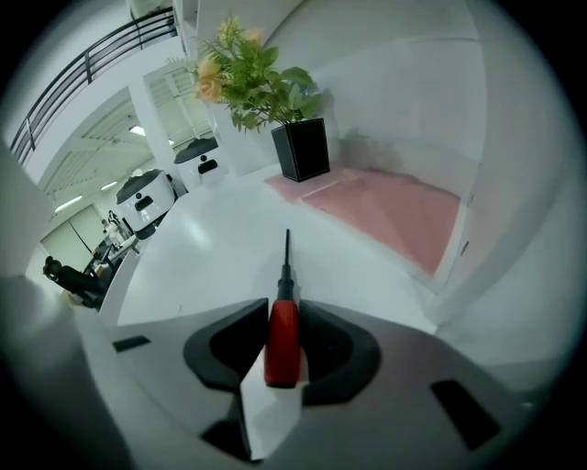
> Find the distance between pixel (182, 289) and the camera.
It's 15.8 cm away.
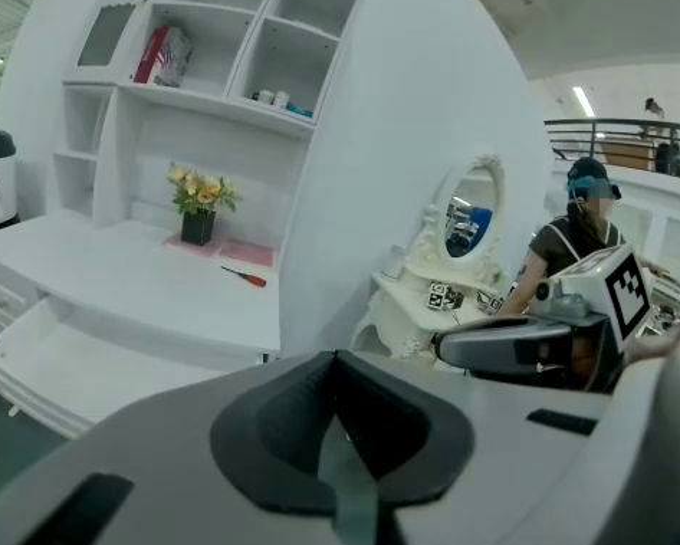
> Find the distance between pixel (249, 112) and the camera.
It's 56.0 cm away.
